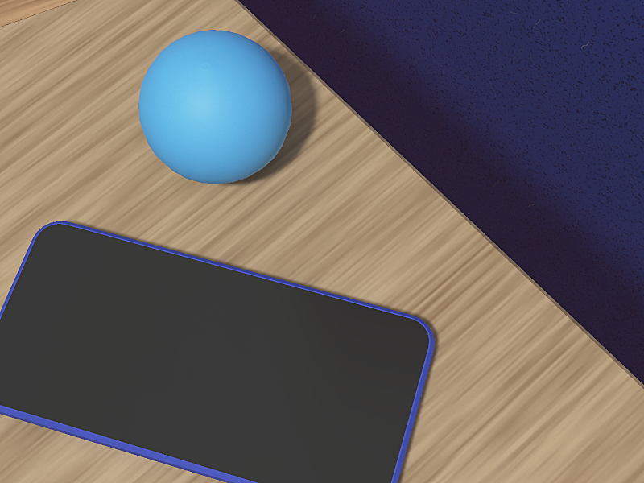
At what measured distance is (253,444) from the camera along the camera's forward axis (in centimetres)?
37.1

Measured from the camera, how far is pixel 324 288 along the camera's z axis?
402mm

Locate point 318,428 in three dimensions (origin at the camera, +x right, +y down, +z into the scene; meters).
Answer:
(-0.001, 0.065, 0.372)

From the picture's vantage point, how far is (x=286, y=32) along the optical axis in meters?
1.164

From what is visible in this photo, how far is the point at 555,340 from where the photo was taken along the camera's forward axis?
1.281ft

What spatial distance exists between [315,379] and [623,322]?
65.1 cm

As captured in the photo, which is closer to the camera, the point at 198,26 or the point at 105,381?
the point at 105,381

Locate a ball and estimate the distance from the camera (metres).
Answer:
[215, 106], 0.373 metres

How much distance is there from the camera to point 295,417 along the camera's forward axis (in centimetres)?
37.4

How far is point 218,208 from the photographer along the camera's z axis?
1.365ft

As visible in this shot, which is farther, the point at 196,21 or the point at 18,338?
the point at 196,21

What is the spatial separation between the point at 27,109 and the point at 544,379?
0.230 metres

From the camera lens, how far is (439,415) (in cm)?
38.1

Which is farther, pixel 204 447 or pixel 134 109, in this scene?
pixel 134 109

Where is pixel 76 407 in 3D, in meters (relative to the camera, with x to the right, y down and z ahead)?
(-0.086, 0.058, 0.378)

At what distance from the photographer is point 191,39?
1.264 ft

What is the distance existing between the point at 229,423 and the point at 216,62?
0.125m

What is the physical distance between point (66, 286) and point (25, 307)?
0.016 meters
